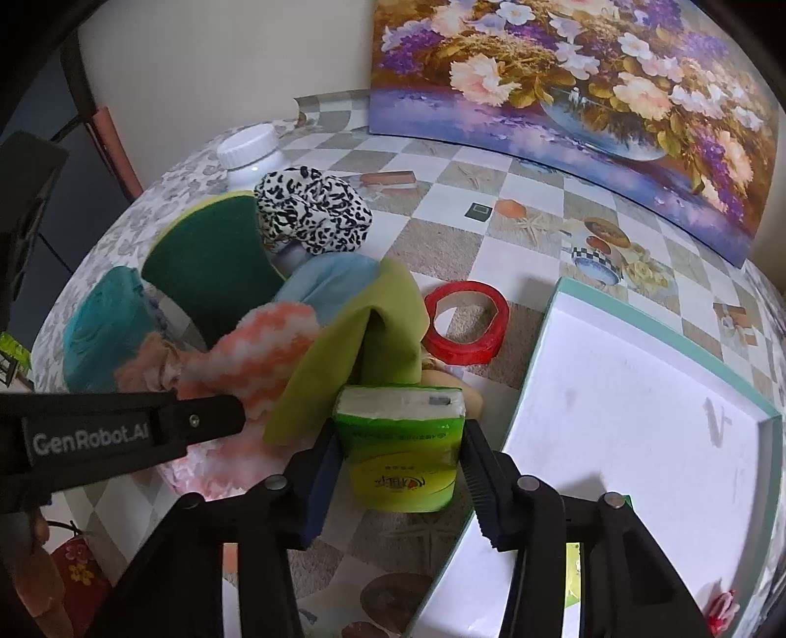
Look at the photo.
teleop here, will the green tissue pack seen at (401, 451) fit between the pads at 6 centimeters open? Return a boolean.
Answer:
True
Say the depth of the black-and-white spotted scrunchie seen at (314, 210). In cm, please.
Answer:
It's 17.5 centimeters away.
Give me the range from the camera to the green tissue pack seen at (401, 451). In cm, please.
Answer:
Approximately 10.4 centimeters.
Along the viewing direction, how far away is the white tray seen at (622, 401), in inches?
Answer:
It's about 5.9 inches away.
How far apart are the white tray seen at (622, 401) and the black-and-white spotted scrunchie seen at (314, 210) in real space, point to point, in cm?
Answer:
Best guess: 23.2 centimeters.
